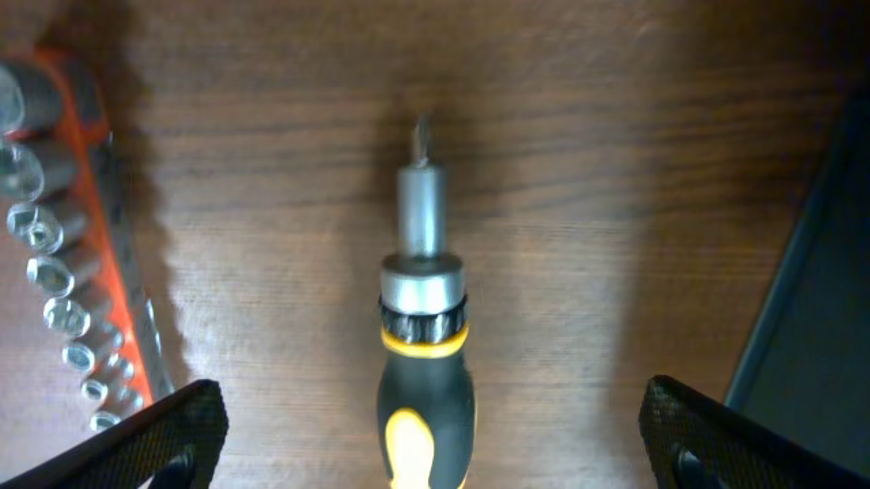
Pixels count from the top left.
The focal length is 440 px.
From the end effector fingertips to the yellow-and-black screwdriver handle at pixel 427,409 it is 2.6 cm.
